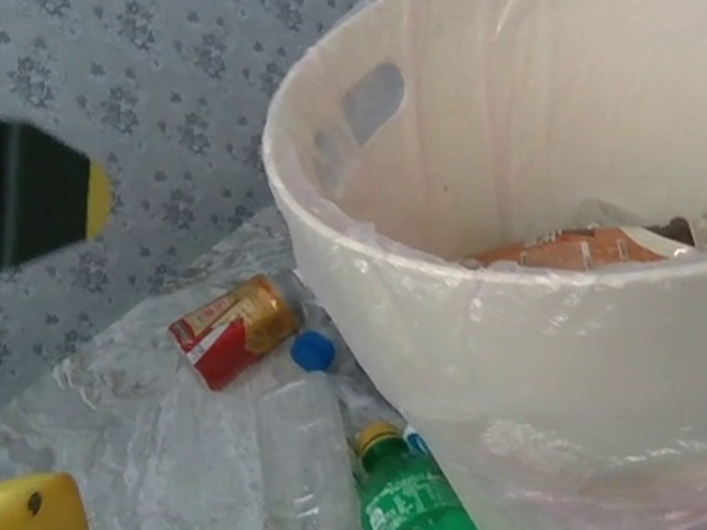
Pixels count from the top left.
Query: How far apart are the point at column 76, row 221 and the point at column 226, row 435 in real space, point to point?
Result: 11.8 inches
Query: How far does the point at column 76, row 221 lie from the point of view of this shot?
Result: 12.3 inches
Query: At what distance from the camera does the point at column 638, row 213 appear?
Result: 16.5 inches
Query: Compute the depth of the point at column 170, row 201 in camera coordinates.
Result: 31.5 inches
